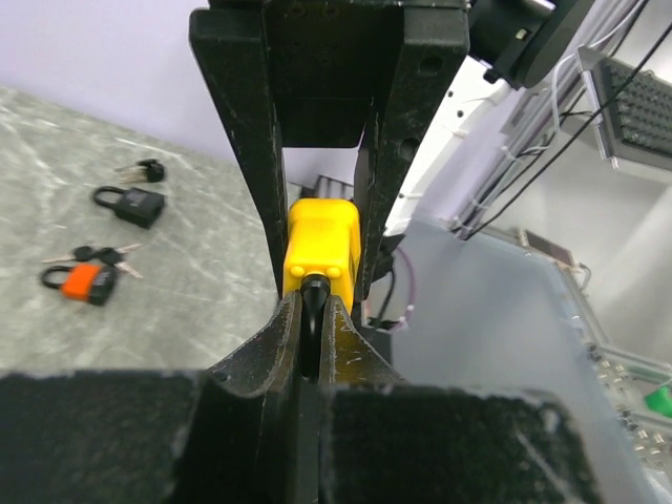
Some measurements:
Please report how much more distance separates the camera from the spot at pixel <83, 54> than from the spot at pixel <335, 21>. Round it. Don't use digits. Fifty-four centimetres.
Compute the norm of the vector from the spot at pixel <83, 54> to the spot at pixel <245, 135>. Round it. Don't use digits. Seventy centimetres.
Compute the norm of the vector from the spot at pixel <335, 21> to the spot at pixel <222, 191>. Round it. Don't use digits. Fifty-seven centimetres.
Estimate the distance from the camera to the spot at pixel <245, 135>. Round it. Don't use digits. Fourteen centimetres.
From the camera, how far is the spot at pixel <385, 339>? Round it. Don't use digits. Fifty-five centimetres.
